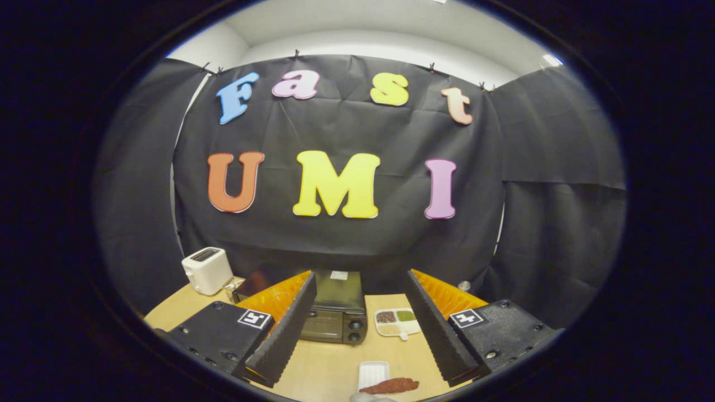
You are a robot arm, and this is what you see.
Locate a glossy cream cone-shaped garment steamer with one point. I can't see the glossy cream cone-shaped garment steamer here.
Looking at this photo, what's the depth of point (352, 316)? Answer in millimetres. 319 millimetres from the camera.
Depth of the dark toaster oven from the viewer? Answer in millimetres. 318 millimetres from the camera.
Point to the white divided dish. (397, 322)
